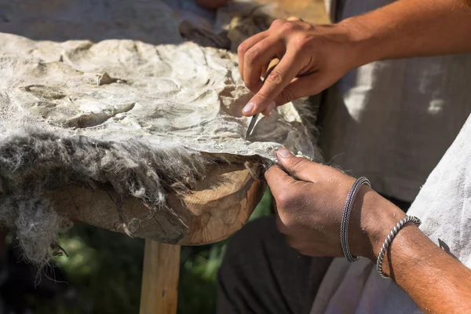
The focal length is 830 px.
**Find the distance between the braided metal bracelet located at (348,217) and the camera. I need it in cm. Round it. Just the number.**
74

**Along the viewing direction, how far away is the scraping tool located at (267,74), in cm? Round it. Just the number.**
88

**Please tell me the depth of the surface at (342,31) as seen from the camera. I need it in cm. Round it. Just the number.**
91

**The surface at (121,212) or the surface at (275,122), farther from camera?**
surface at (275,122)

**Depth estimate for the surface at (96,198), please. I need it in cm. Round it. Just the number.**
72

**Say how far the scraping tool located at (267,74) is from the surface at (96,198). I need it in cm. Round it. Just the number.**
26

